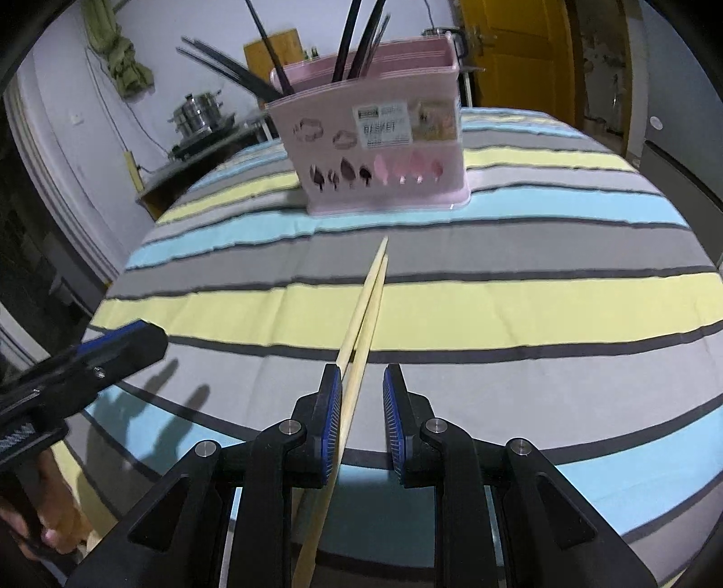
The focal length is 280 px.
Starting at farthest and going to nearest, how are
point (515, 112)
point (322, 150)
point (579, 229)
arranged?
point (515, 112)
point (322, 150)
point (579, 229)

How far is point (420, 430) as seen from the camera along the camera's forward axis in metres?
0.077

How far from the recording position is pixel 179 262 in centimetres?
25.9

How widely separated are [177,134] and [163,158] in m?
0.172

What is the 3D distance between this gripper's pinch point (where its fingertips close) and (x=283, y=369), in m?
0.046

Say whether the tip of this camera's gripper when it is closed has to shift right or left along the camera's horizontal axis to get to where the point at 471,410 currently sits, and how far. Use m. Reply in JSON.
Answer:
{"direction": "right", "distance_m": 0.048}

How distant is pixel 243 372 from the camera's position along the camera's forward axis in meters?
0.150

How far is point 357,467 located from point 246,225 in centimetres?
24.4

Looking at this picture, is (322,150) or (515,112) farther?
(515,112)

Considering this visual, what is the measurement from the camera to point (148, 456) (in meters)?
0.123

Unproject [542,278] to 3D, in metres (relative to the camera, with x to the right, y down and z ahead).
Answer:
(0.107, -0.014, 0.137)

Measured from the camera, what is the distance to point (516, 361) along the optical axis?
115mm

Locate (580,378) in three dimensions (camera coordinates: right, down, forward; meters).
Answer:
(0.105, 0.036, 0.098)

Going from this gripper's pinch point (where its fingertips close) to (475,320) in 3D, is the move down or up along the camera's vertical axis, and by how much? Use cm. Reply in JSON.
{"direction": "up", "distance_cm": 2.8}

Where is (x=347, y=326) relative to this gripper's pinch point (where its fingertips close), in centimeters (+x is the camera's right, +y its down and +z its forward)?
(-0.8, -2.4, 2.4)

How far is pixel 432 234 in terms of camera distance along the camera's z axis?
183 mm

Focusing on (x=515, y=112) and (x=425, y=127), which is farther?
(x=515, y=112)

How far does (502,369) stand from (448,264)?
7.4cm

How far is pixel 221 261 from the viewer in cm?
23.2

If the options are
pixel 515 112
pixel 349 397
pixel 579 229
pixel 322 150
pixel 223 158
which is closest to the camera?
pixel 349 397

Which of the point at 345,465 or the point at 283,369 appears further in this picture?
the point at 283,369

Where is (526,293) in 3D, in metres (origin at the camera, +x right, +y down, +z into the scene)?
(0.093, -0.006, 0.135)

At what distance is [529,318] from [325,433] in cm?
11.5

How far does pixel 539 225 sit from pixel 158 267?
1.276ft

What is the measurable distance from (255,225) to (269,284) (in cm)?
9.8

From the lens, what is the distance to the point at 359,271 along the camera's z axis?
0.178 m

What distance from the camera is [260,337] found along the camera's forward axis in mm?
163
